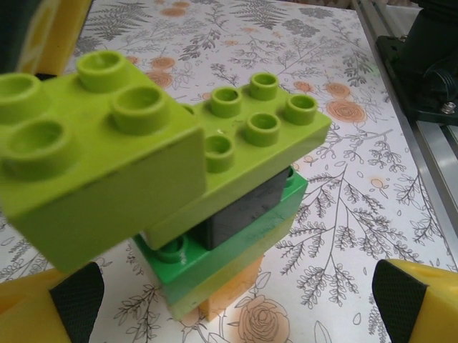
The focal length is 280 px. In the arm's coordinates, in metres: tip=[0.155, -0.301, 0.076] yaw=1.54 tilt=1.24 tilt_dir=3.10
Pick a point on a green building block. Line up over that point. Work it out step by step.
Green building block: at (236, 164)
Spot straight below the gripper: (236, 273)
Gap right in the image: about -0.002 m
Gap up in the image: about 0.008 m
Image right, in the arm's axes = (cos(yaw), sin(yaw)) = (cos(1.54), sin(1.54)) = (0.031, 1.000)
Image up, in the arm's axes = (-sin(yaw), cos(yaw)) = (-1.000, 0.031)
Move = gap right * image right + gap up * image up = -0.002 * (0.031, 1.000) + 0.008 * (-1.000, 0.031) = (-0.008, -0.002) m
Goal = tip + move = (0.155, -0.301) + (-0.008, -0.002) = (0.147, -0.303) m
Length of the move = sqrt((-0.008)^2 + (-0.002)^2) = 0.008 m
Already lined up (within 0.02 m)? 0.008 < 0.02, so yes
